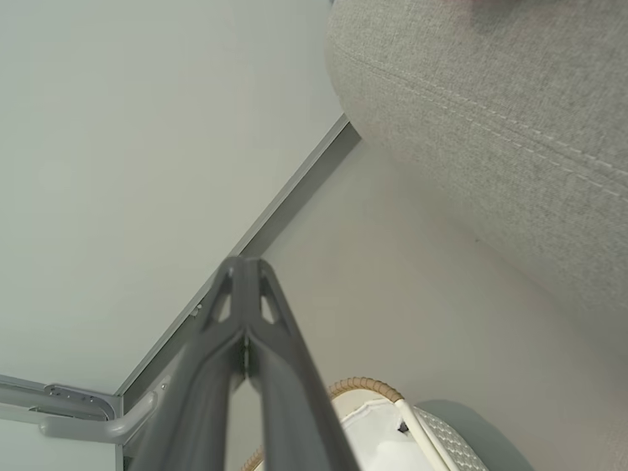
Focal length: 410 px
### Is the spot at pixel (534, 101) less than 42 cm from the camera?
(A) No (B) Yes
B

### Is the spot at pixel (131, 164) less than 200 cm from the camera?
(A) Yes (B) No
A

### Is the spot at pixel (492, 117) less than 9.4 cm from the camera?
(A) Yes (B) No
B

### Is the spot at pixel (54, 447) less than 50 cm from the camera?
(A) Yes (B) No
B

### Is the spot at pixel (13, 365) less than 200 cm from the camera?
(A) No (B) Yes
B

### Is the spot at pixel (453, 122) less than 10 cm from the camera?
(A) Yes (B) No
B

